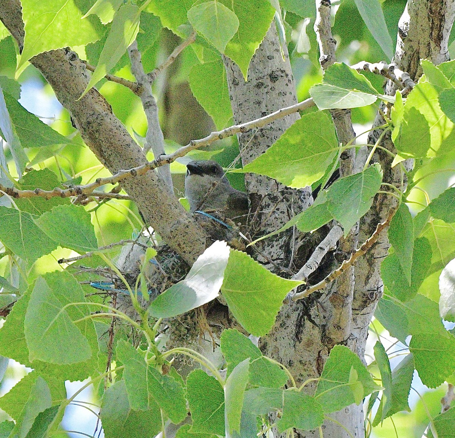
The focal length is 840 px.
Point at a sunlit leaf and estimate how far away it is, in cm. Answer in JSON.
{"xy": [194, 284], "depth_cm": 65.8}
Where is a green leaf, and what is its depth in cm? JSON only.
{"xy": [300, 152], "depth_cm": 68.0}
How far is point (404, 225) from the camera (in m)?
0.651
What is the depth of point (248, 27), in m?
0.728
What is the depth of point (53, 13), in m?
0.688
